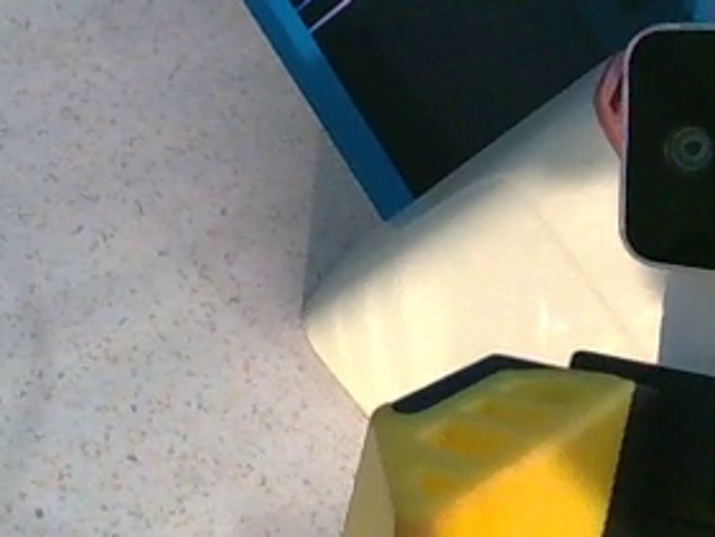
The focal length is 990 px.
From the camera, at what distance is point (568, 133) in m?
0.453

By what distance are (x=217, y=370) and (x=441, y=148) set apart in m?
0.303

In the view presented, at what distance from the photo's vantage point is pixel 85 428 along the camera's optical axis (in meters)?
0.402

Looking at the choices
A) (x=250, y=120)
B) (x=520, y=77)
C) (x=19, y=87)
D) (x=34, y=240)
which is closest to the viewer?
(x=34, y=240)

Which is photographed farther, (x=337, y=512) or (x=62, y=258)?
(x=337, y=512)

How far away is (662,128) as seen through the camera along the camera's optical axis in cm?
17.0

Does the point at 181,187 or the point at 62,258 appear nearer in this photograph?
the point at 62,258

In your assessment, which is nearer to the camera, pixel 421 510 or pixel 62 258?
pixel 421 510

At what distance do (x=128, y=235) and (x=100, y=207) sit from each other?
0.018 metres

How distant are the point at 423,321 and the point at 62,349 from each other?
17.8cm

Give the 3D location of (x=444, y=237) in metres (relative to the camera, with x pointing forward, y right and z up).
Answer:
(0.491, 0.044, 0.015)

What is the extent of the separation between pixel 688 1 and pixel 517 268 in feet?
0.835

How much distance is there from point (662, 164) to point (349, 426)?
37.6 centimetres

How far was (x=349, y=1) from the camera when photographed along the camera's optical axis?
0.717 metres

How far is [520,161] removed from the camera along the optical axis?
18.56 inches

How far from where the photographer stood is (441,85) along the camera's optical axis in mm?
701

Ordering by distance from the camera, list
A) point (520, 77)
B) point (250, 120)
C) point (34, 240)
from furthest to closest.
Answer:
point (520, 77) > point (250, 120) > point (34, 240)

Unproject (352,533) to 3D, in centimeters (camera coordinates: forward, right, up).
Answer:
(12.3, 0.0, -3.2)

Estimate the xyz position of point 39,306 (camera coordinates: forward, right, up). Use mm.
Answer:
(415, -129, -15)

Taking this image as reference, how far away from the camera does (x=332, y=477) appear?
1.636 feet

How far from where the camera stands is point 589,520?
0.147 metres

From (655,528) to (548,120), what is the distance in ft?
1.103

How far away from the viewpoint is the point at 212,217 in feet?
1.734
